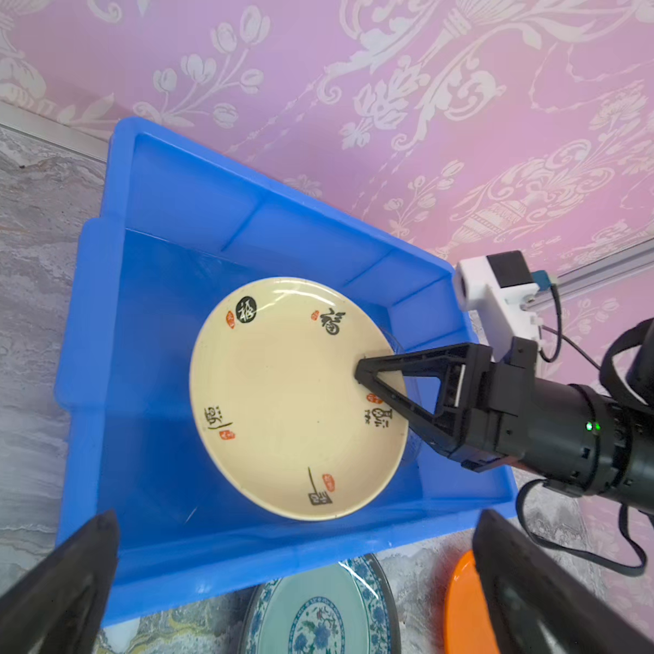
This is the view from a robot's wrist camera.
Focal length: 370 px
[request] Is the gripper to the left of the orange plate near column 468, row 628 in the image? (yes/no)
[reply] Yes.
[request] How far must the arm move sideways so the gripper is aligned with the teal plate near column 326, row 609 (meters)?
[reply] Right by 0.025 meters.
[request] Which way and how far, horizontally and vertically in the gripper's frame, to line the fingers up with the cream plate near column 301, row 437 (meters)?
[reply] Right by 0.004 meters, down by 0.080 meters.
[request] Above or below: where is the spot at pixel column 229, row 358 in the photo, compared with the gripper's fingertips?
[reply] Above.
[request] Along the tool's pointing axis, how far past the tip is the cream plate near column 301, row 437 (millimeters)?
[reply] 116 millimeters.
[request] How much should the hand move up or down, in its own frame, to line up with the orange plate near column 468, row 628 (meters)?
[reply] Down by 0.338 meters.
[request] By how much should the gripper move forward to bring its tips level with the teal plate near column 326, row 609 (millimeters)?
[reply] 100 millimeters.
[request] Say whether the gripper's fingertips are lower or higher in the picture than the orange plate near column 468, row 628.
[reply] Higher.
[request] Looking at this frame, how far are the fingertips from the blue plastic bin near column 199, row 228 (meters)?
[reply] 0.255 meters.
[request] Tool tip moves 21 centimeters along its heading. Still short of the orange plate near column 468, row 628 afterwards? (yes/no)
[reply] No.
